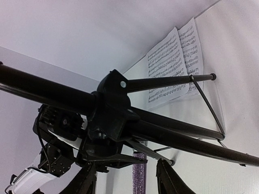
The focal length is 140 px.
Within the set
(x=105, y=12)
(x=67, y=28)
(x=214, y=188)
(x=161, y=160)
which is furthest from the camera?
(x=67, y=28)

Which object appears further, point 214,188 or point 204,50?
point 204,50

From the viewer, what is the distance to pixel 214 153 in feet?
0.34

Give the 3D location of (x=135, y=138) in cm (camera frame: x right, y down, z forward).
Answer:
(0.7, 3.2, 10.5)

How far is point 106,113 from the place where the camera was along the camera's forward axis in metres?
0.10

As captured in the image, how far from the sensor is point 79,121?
18.3 centimetres

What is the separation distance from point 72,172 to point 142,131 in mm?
748

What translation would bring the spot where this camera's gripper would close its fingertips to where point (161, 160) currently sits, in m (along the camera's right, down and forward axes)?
(0.025, -0.007, -0.005)

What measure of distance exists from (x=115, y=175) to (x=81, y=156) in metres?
0.46

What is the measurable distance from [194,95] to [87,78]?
72.3 cm

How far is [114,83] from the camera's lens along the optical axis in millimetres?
118

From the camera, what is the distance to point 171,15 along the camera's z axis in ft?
1.51

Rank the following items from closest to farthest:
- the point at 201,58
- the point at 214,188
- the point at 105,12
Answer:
the point at 214,188 → the point at 201,58 → the point at 105,12

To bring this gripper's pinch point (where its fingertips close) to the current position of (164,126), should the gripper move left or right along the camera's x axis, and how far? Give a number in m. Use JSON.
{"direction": "right", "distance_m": 0.042}

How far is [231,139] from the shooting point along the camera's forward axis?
0.774 ft

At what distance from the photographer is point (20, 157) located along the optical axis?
52.4 cm

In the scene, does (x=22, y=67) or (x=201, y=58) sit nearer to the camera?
(x=201, y=58)

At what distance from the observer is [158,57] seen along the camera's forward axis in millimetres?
560

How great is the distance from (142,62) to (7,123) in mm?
776

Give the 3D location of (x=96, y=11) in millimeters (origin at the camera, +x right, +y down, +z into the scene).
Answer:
(-117, -338, 465)

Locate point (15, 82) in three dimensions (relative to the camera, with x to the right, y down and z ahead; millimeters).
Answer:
(-78, -11, 75)

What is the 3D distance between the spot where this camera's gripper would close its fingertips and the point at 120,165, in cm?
11.4

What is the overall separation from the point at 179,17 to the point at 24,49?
842mm

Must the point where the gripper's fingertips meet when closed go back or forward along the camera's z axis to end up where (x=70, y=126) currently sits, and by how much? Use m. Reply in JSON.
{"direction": "forward", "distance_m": 0.075}

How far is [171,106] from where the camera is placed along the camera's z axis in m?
0.43

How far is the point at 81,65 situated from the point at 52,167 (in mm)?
661
